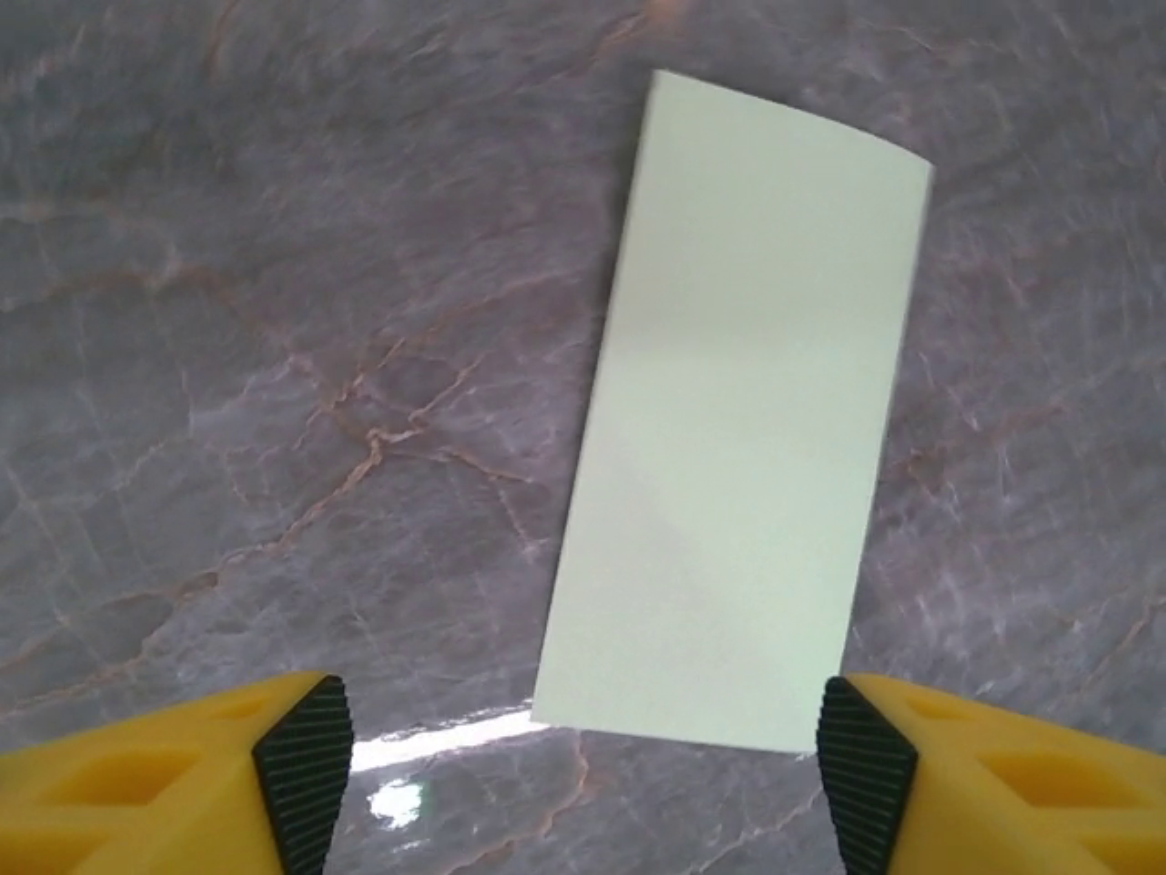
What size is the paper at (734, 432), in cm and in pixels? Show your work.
True span: about 19.8 cm
Edges: (676, 736), (797, 111)
Span in pixels = sqrt((797 - 676)^2 + (736 - 111)^2) = 637 px
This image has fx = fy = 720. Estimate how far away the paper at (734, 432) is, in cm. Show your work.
Depth = focal length * true span / span in pixels = 720 * 19.8 / 637 = 22.4 cm
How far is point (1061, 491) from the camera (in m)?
0.257
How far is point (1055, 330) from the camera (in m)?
0.251
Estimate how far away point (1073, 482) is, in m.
0.258
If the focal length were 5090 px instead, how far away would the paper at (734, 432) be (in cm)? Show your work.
Depth = focal length * true span / span in pixels = 5090 * 19.8 / 637 = 158.2 cm
